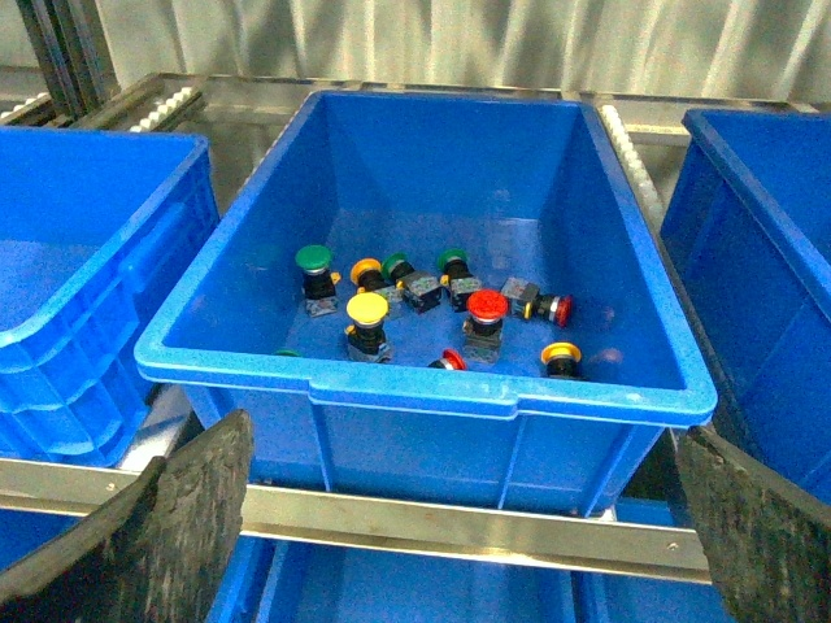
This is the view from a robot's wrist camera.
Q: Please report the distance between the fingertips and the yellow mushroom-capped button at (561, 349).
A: 438 mm.
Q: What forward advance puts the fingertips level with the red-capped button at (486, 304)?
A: 388 mm.
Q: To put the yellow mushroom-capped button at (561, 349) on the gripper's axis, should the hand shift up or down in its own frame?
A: Down.
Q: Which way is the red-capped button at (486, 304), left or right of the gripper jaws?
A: Right.
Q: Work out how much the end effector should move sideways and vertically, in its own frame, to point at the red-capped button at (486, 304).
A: 64 mm to the right, 182 mm down.
